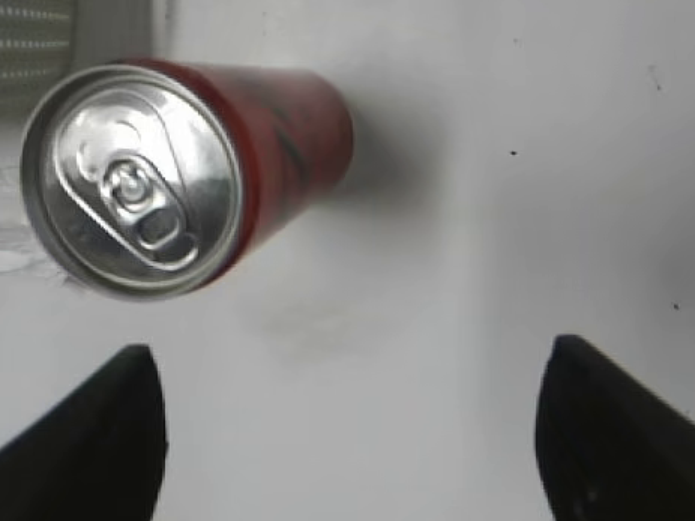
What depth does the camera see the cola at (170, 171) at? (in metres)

Approx. 0.168 metres

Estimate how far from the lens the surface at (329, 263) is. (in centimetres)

Approx. 31.5 centimetres

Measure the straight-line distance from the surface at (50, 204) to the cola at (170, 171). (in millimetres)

Approx. 31 millimetres

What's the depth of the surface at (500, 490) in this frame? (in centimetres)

Approx. 32.3 centimetres

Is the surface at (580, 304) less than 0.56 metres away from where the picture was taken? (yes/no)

Yes

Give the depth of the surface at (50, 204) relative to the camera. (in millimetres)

Approx. 175 millimetres

